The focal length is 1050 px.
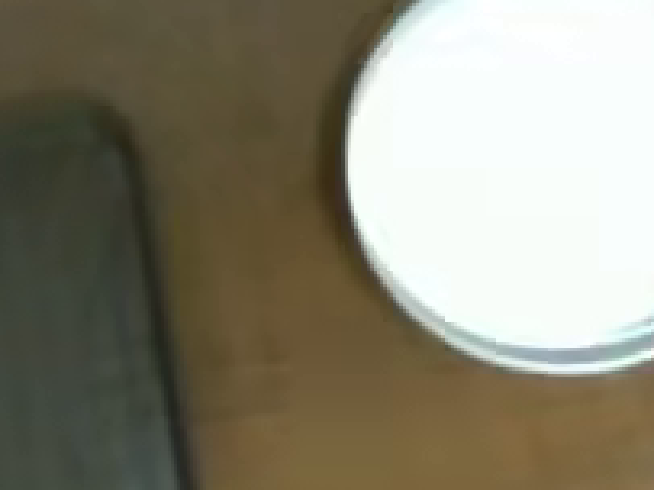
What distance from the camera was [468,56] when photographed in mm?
507

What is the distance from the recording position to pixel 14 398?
0.48m

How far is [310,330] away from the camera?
0.48 m

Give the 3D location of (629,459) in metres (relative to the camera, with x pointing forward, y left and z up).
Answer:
(0.441, -0.127, -0.091)

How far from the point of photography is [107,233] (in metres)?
0.51

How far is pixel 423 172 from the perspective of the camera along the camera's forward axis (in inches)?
19.39

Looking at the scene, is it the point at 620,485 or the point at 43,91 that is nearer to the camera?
the point at 620,485

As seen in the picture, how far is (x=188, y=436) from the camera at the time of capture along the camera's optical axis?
0.47m

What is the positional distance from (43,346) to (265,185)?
5.16 inches

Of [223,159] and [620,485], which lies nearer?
[620,485]

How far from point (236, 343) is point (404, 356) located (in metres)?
0.08

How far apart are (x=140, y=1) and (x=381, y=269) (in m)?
0.21

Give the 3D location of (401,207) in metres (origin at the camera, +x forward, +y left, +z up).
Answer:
(0.486, -0.033, 0.016)

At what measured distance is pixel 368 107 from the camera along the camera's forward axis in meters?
0.49

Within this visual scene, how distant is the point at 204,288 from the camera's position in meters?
0.49

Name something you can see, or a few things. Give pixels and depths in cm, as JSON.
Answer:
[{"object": "plates", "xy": [565, 156], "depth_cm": 48.8}]

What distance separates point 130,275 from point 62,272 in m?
0.03
